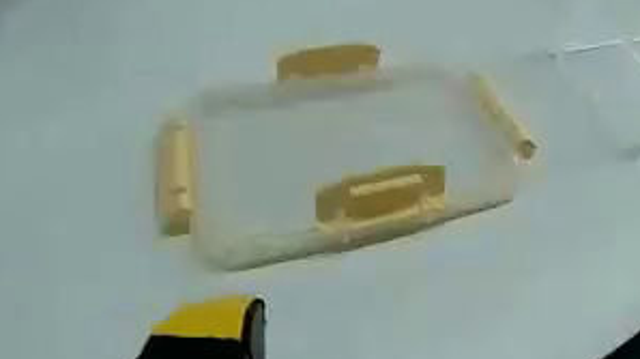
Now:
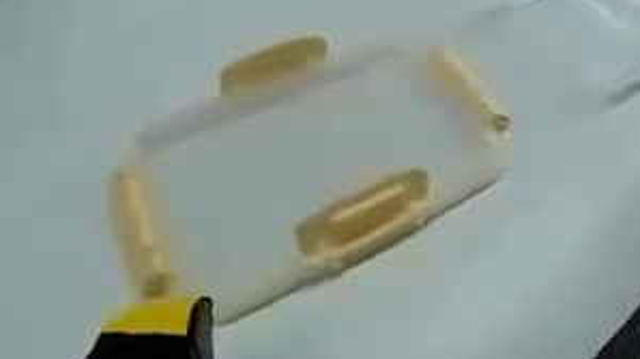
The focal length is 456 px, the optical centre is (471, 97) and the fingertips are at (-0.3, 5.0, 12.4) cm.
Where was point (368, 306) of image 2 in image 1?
[369, 282]
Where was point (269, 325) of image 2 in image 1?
[275, 278]
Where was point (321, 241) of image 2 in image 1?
[337, 212]
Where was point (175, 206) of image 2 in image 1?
[214, 162]
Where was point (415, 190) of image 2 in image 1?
[432, 183]
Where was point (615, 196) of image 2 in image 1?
[628, 233]
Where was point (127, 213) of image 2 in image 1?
[168, 158]
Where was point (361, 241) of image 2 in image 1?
[375, 222]
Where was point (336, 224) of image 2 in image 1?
[353, 197]
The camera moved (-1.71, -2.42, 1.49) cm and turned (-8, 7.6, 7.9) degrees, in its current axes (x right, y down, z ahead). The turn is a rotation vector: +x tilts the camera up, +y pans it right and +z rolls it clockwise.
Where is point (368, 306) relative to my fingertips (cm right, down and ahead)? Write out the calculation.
Match in image 1: (369, 282)
Lens distortion: large, but it has little effect on this depth
With the camera's turn undone = (369, 282) rotated by (8, -7.6, -7.9) degrees = (332, 232)
Shift in y = 232 - 306 = -74 px
Pixels from centre = 232 - 97 = 135 px
Depth = (focal length × move down - pixels from centre × move ahead) / shift = (456 × (-2.42) - 135 × 1.49) / (-74) = (-1103.52 - 201.15) / (-74) = -1304.67 / (-74) = 17.6 cm
Right of the camera ≈ -4.4 cm
Down from the camera ≈ 8.9 cm
From the fingertips = (right, down, depth) - fingertips = (-4.4, 8.9, 17.6) - (-0.3, 5.0, 12.4) = (-4.1, 3.9, 5.2) cm
Between the fingers? no
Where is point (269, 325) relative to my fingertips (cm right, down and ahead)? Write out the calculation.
Match in image 1: (275, 278)
Lens distortion: too large to triangulate
Depth by eye ≈ 15.3 cm
Right of the camera ≈ -8.1 cm
Down from the camera ≈ 9.1 cm
From the fingertips = (right, down, depth) - fingertips = (-8.1, 9.1, 15.3) - (-0.3, 5.0, 12.4) = (-7.8, 4.1, 2.9) cm
Between the fingers? no
